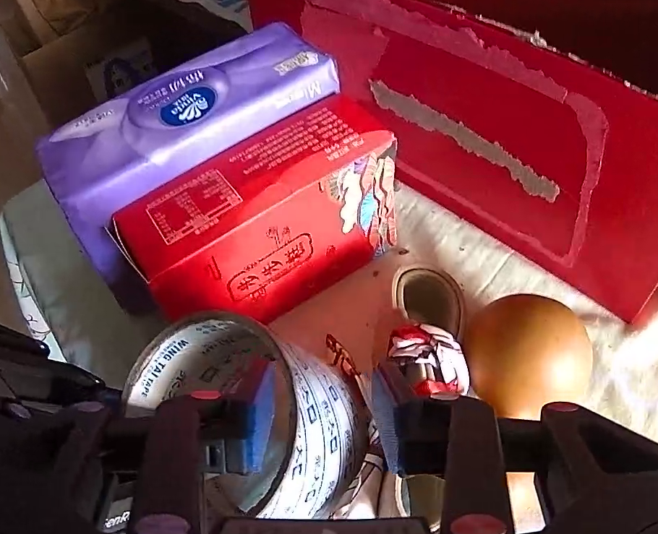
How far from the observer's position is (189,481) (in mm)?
67

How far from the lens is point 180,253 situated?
20.9cm

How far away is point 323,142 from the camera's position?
235 millimetres

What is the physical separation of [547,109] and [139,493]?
0.701 feet

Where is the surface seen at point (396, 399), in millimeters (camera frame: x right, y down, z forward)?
(13, 26, 101)

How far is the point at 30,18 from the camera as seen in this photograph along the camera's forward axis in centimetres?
106.7

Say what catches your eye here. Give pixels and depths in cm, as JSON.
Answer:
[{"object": "brown gourd", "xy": [529, 356], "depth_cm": 20.4}, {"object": "red-and-white knotted cloth", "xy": [424, 356], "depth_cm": 20.6}, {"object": "purple tissue pack", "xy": [178, 132], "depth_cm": 23.1}, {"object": "beige shoe", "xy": [424, 298], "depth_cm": 25.1}, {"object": "red carton", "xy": [251, 233], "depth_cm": 22.3}, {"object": "open red cardboard box", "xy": [504, 147], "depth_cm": 24.6}]

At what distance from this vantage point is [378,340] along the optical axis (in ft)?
0.868

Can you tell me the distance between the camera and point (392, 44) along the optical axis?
0.252 m

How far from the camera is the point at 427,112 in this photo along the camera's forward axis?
0.880 ft

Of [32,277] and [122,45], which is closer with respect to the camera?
[32,277]

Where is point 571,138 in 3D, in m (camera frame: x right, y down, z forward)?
(0.105, -0.055, 0.212)

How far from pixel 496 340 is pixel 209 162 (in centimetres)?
14.7

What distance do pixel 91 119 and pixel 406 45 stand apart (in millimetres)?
159

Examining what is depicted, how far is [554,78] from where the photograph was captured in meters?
0.199

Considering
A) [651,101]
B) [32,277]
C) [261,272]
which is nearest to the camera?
[651,101]

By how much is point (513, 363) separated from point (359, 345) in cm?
8.6
